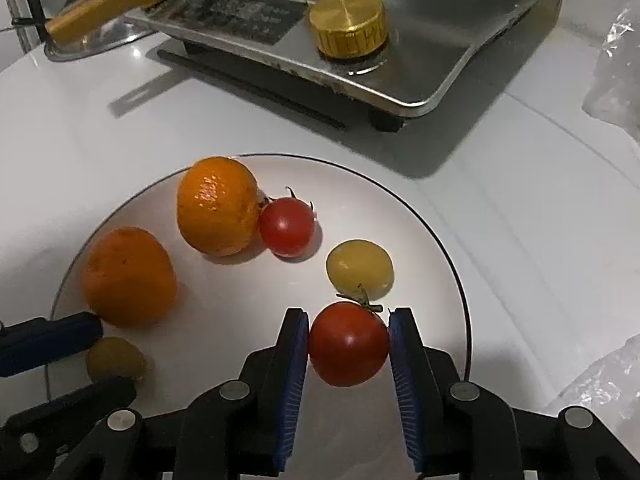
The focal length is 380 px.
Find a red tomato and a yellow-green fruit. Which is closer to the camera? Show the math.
Red tomato: at (349, 342), depth ≈ 11.2 cm
Yellow-green fruit: at (359, 267), depth ≈ 15.1 cm
Comparison: 11.2 < 15.1
Closer: red tomato
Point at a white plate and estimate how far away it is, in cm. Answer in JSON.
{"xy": [432, 247], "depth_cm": 15.3}
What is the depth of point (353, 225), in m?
0.176
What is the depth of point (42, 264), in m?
0.179
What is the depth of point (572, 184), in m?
0.222
